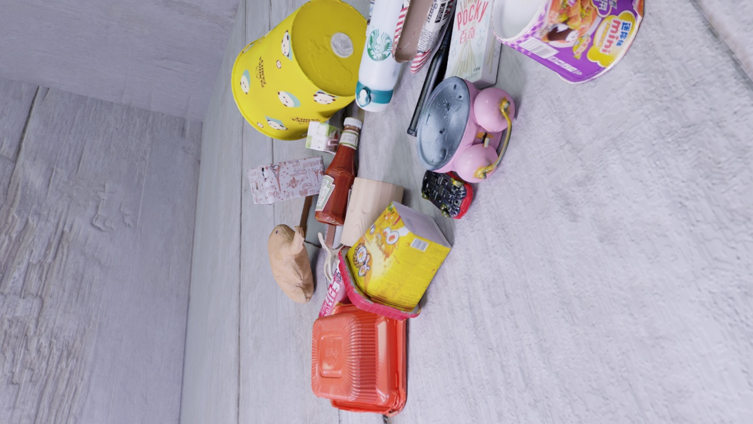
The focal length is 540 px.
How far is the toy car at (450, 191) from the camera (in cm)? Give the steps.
Endpoints: (423, 178), (469, 207)
Physical span ~ 7.1 cm
Span in pixels = sqrt((469 - 423)**2 + (207 - 178)**2) = 54 px
Depth = focal length * physical span / span in pixels = 540 * 7.1 / 54 = 71.0 cm
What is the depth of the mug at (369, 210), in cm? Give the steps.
Endpoints: (365, 178), (350, 246)
Physical span ~ 10.9 cm
Span in pixels = sqrt((365 - 350)**2 + (246 - 178)**2) = 70 px
Depth = focal length * physical span / span in pixels = 540 * 10.9 / 70 = 84.1 cm
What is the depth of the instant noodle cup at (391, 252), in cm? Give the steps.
Endpoints: (416, 210), (366, 302)
Physical span ~ 14.0 cm
Span in pixels = sqrt((416 - 366)**2 + (302 - 210)**2) = 105 px
Depth = focal length * physical span / span in pixels = 540 * 14.0 / 105 = 72.0 cm
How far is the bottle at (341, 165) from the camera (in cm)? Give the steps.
Endpoints: (353, 117), (327, 223)
Physical span ~ 20.6 cm
Span in pixels = sqrt((353 - 327)**2 + (223 - 117)**2) = 109 px
Depth = focal length * physical span / span in pixels = 540 * 20.6 / 109 = 102.1 cm
